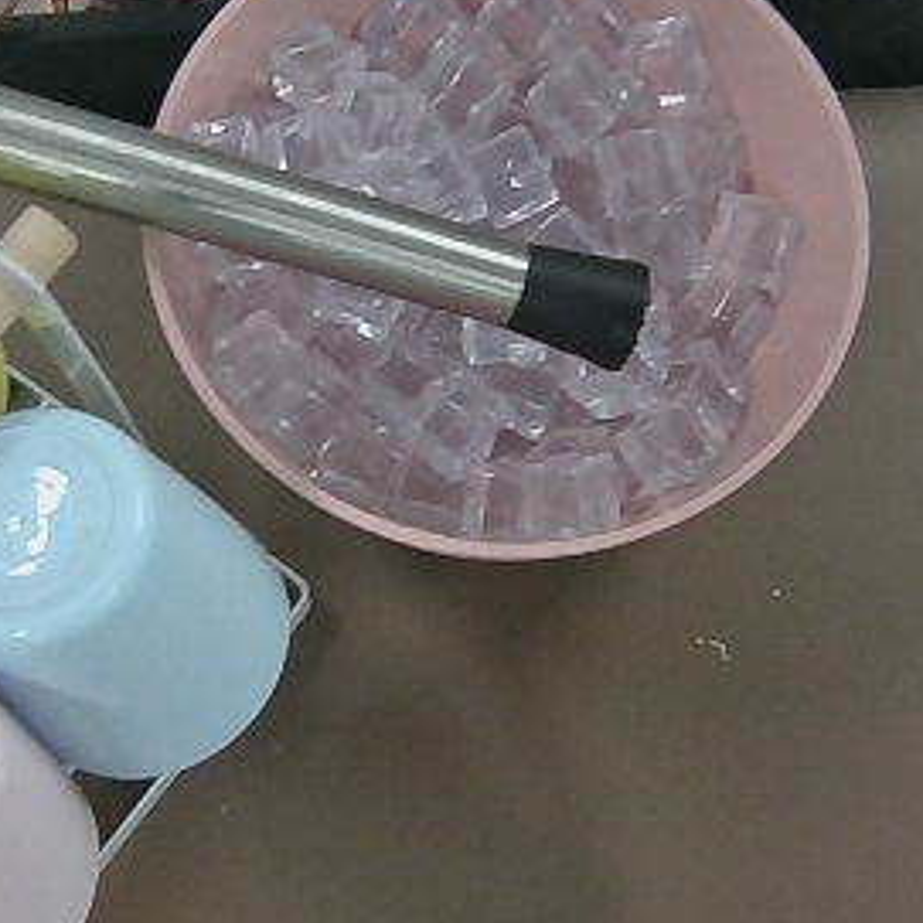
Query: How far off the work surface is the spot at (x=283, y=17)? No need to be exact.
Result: 8 cm
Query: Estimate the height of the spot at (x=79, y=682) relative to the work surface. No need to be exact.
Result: 14 cm
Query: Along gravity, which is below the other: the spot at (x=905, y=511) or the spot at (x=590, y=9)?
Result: the spot at (x=905, y=511)
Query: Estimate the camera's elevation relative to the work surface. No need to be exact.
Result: 49 cm
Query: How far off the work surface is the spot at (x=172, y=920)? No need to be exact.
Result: 0 cm
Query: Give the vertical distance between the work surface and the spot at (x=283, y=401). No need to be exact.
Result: 6 cm
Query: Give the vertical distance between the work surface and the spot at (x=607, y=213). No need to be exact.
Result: 5 cm
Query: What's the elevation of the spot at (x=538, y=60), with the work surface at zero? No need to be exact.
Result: 6 cm
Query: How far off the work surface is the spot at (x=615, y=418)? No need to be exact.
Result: 4 cm
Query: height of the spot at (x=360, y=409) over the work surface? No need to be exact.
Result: 5 cm
